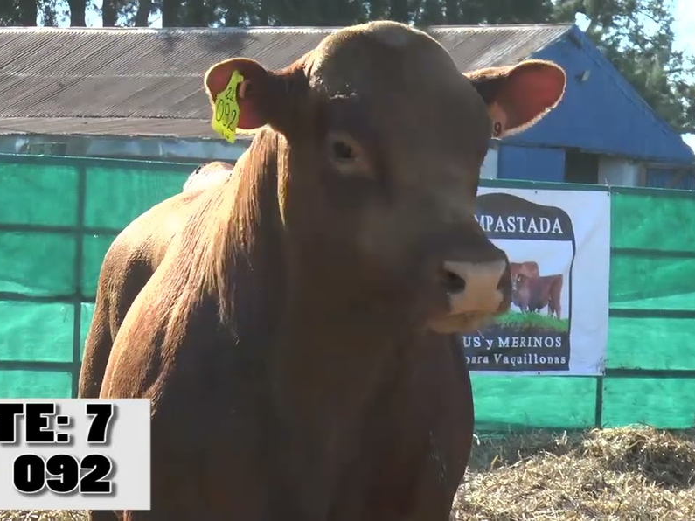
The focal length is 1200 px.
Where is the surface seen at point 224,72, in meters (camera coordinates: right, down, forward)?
(-0.32, -0.49, 3.12)

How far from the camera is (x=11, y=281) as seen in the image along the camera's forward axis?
25.3 feet

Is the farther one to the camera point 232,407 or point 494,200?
point 494,200

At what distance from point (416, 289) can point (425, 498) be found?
28.5 inches

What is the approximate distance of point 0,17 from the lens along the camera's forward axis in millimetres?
35751

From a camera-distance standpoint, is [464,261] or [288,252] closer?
[464,261]

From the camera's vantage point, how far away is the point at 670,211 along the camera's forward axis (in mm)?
8662

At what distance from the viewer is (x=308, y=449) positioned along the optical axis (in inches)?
122

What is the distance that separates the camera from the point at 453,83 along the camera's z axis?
9.93 feet

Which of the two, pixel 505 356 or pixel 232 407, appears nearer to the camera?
pixel 232 407

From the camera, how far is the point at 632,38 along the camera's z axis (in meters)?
47.5

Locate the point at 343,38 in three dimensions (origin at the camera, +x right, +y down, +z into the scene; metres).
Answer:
(-0.01, -0.57, 3.10)

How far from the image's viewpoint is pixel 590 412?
8.44 m

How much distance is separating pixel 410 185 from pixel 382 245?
0.52ft

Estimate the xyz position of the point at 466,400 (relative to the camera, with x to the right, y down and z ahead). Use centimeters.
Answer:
(34, 41, 349)

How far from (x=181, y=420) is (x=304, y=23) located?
2974 centimetres

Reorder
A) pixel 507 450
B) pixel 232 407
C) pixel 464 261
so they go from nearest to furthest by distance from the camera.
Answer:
pixel 464 261
pixel 232 407
pixel 507 450

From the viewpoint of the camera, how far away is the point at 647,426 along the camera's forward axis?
821cm

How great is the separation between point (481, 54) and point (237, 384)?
55.9 feet

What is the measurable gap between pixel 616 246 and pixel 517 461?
1.83m

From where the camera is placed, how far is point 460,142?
293 centimetres

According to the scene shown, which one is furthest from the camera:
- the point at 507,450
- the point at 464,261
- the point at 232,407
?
the point at 507,450

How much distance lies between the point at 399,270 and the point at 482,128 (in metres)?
0.46
